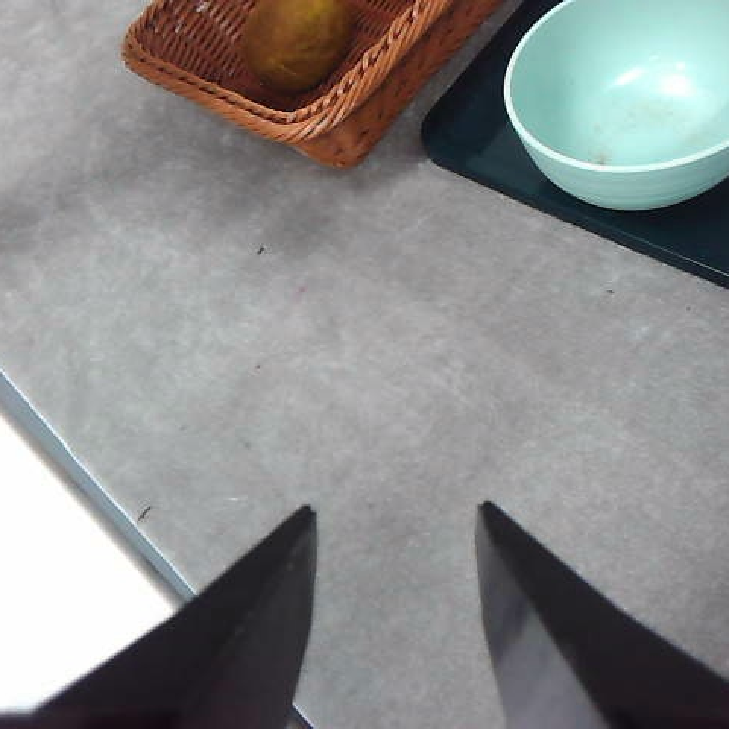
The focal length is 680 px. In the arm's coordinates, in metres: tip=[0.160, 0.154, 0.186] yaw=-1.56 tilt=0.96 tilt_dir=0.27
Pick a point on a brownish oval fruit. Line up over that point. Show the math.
Brownish oval fruit: at (299, 38)
Going straight down, the gripper lands at: (543, 661)
Error right in the image ≈ -0.094 m
Error up in the image ≈ 0.329 m
Image right, in the arm's axes = (cos(yaw), sin(yaw)) = (cos(-1.56), sin(-1.56)) = (0.011, -1.000)
Image up, in the arm's axes = (-sin(yaw), cos(yaw)) = (1.000, 0.011)
Move = error right × image right + error up × image up = -0.094 × (0.011, -1.000) + 0.329 × (1.000, 0.011) = (0.328, 0.098) m
Target = tip + move = (0.160, 0.154) + (0.328, 0.098) = (0.488, 0.252) m
Distance to move = √(0.328² + 0.098²) = 0.342 m
Lined up before moving (within 0.02 m)? 0.342 ≥ 0.02, so no
